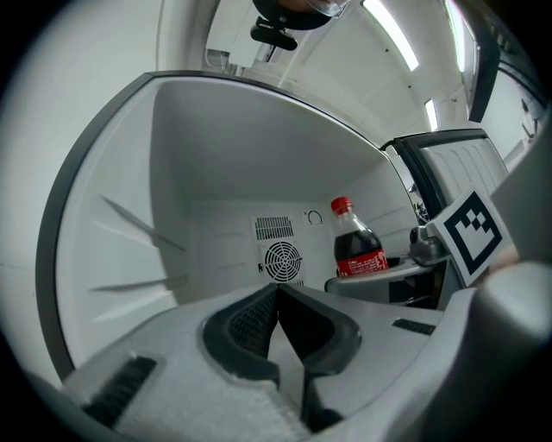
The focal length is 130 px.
[request] Find the round fan grille. Give the pixel, then the depth in millimetres.
[reply] 282,260, 261 millimetres
[request] What's the front-to-back distance from the spot at 335,248 to the spot at 298,259, relative to the camera? Report lengths in millimetres.
[reply] Approx. 118 millimetres.
[request] Please report the distance between the lens and the spot at 253,245. Report lengths in millimetres.
[reply] Approx. 247 millimetres.
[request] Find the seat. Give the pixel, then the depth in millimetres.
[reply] Can't see any seat.
